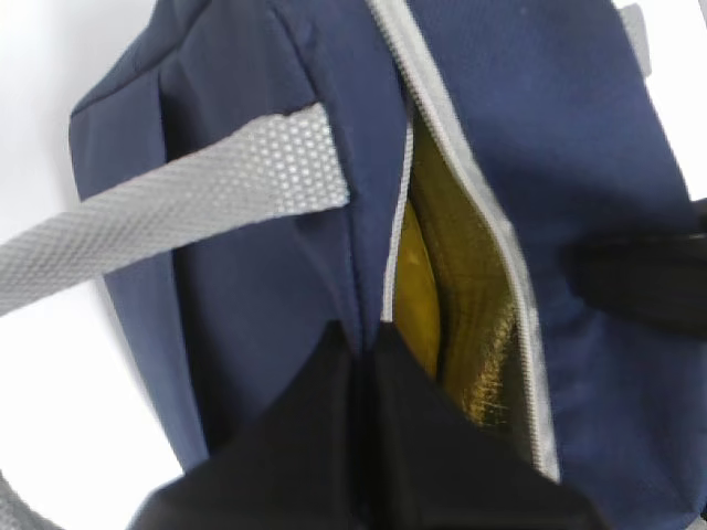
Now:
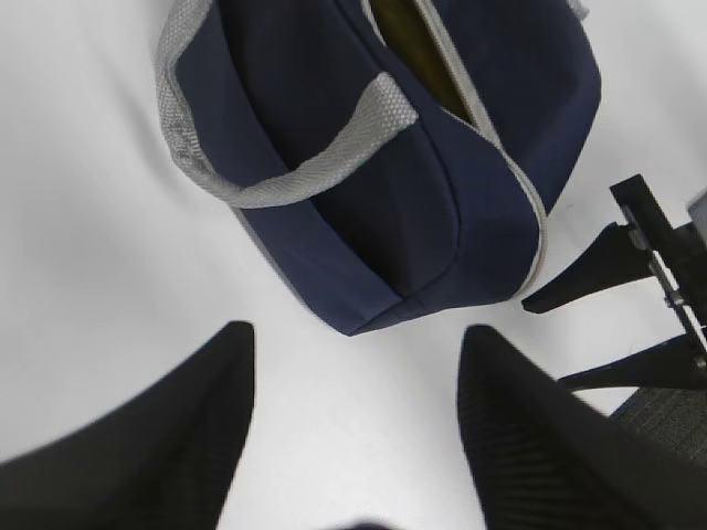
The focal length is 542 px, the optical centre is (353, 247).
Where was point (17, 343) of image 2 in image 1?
out of view
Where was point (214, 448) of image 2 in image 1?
on the gripper
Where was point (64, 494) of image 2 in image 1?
on the gripper
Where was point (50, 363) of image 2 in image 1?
out of view
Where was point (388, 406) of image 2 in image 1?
out of view
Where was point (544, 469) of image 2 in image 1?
on the gripper
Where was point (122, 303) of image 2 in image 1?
out of view
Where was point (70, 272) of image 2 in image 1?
out of view
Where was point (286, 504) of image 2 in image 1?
out of view
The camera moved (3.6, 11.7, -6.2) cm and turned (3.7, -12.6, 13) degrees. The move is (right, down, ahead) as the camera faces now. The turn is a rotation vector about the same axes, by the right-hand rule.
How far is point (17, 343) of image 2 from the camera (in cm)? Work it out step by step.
Match in image 1: out of view, so can't triangulate
Depth ≈ 25.8 cm
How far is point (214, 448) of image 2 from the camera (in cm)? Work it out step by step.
Match in image 1: it moves with the camera, so can't triangulate
Depth ≈ 9.0 cm
